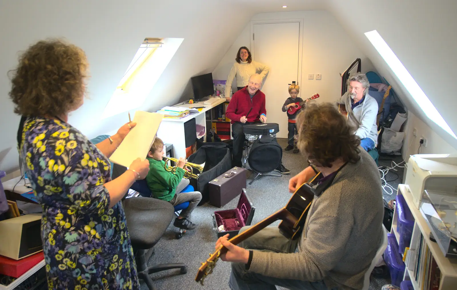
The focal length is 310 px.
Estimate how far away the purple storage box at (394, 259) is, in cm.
190.8
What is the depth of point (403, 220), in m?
1.854
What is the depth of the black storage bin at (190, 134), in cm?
360.4
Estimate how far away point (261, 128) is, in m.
3.385
